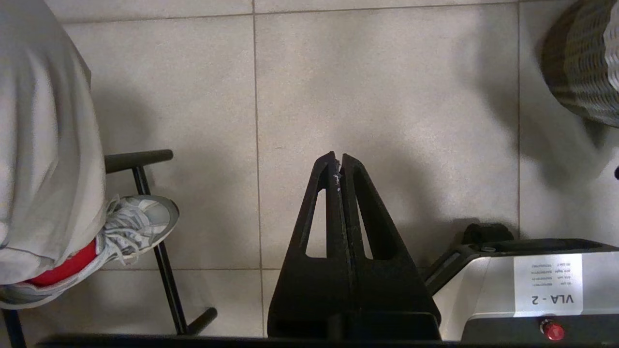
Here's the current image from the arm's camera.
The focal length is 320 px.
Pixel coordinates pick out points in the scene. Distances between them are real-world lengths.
how far the spot at [455, 170] from the spot at [510, 39]
=> around 30.6 centimeters
If I'm looking through this camera, how far away is the spot at [405, 219]?
=> around 71.7 centimeters
What's the distance to the spot at [457, 13] from the camera position?
=> around 68.5 centimeters
How far does the spot at [510, 39] lie from the point of view of this shot?
=> around 68.2 centimeters
Depth estimate for the spot at [224, 195], please.
=> around 72.7 centimeters
distance the spot at [224, 195] and the spot at [396, 106]
=> around 44.0 centimeters
is the camera less than 44 centimeters away from the spot at [455, 170]
=> nope
Tell me the distance from the viewpoint to the spot at [396, 106].
=> around 70.4 centimeters
